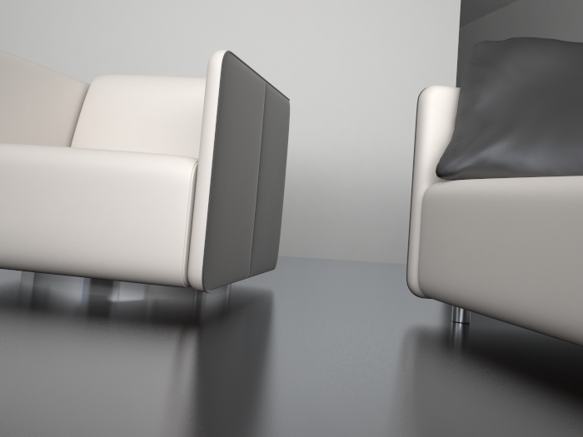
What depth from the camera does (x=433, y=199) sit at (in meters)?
1.98

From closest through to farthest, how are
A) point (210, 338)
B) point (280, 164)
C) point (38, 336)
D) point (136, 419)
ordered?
point (136, 419), point (38, 336), point (210, 338), point (280, 164)

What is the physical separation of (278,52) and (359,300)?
2092 millimetres

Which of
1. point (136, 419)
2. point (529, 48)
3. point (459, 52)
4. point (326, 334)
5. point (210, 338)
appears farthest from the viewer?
point (459, 52)

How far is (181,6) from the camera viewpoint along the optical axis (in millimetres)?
3905

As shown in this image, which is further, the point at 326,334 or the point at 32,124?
the point at 32,124

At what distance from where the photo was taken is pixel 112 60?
3.83 m

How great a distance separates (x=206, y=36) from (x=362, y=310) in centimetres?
232

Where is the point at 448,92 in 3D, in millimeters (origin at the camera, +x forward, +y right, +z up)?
(2081, 452, 361)

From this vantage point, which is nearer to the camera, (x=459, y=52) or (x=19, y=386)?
(x=19, y=386)

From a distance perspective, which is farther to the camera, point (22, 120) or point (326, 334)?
point (22, 120)

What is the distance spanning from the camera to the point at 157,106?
2.47m

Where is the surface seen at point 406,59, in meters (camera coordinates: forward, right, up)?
(4.22, 0.68, 0.93)

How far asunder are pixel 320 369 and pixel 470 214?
662 mm

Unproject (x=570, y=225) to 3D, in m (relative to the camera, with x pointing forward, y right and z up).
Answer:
(1.42, 0.54, -0.01)

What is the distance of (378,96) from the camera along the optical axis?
4184 mm

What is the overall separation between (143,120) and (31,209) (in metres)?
0.67

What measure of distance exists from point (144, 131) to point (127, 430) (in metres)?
1.67

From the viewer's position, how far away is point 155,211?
1.83 meters

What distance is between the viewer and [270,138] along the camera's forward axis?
92.3 inches

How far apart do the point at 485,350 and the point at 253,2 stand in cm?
287

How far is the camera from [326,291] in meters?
2.51

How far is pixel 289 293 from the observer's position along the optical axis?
2.38 meters
